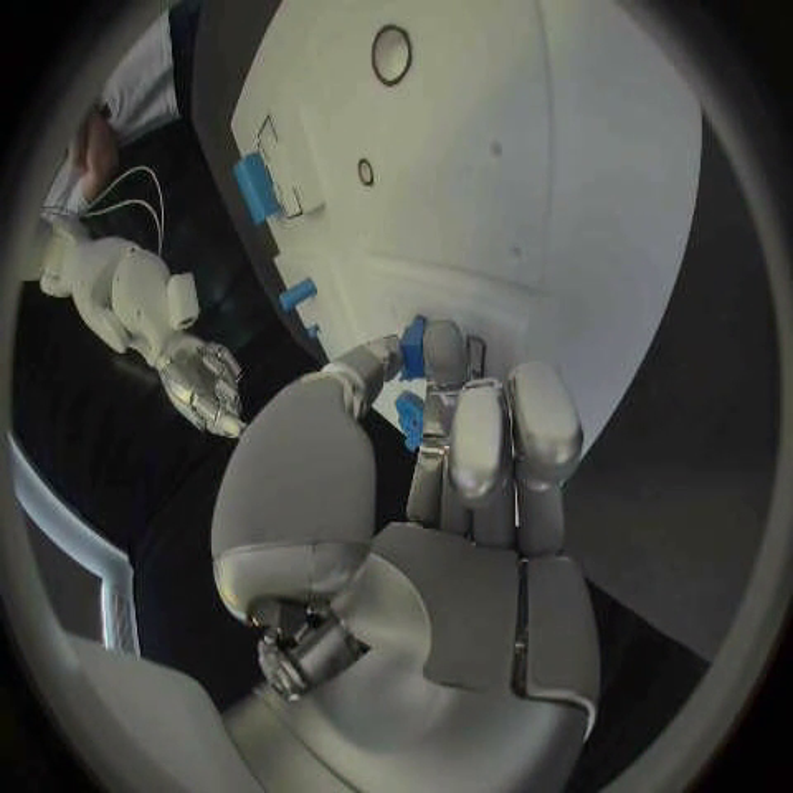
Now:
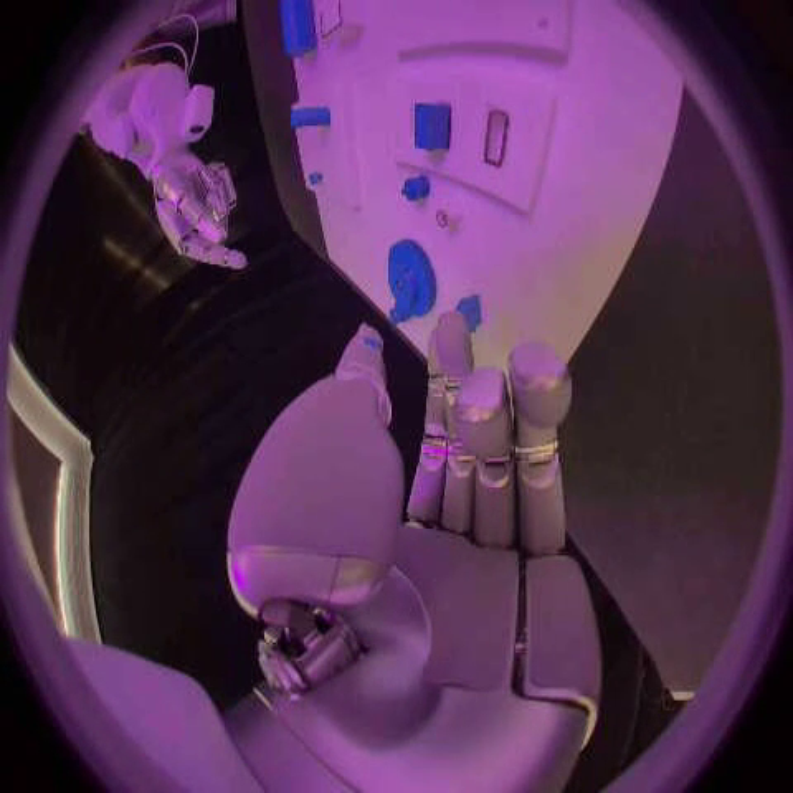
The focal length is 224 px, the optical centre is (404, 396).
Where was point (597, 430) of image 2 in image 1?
[594, 522]
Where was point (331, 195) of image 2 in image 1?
[331, 339]
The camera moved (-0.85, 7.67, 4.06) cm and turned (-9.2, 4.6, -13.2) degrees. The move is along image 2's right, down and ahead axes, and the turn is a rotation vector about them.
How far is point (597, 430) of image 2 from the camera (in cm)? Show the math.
Same point in image 1: (594, 522)
Lens distortion: too large to triangulate
Estimated depth ≈ 12.4 cm
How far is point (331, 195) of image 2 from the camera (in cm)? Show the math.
Same point in image 1: (331, 339)
Lens distortion: too large to triangulate
Estimated depth ≈ 24.5 cm
